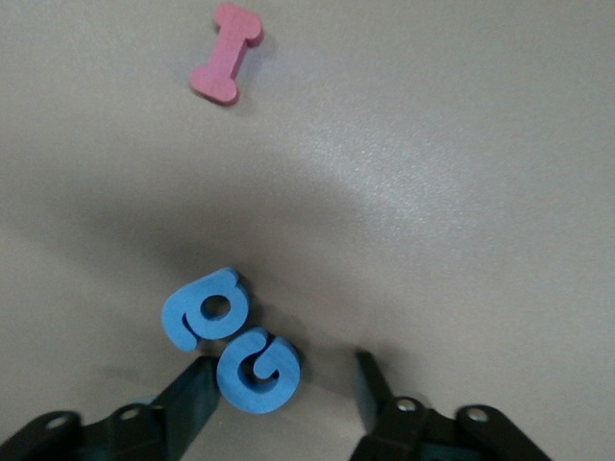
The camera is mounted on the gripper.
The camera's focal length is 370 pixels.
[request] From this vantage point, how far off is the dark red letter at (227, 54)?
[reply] Roughly 0.129 m.
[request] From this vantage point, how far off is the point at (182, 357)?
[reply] Roughly 0.147 m.
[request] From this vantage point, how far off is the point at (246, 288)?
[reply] Roughly 0.145 m.
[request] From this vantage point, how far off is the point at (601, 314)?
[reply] Roughly 0.148 m.
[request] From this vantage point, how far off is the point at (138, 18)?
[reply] Roughly 0.133 m.
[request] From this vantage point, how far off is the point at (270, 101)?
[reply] Roughly 0.137 m.
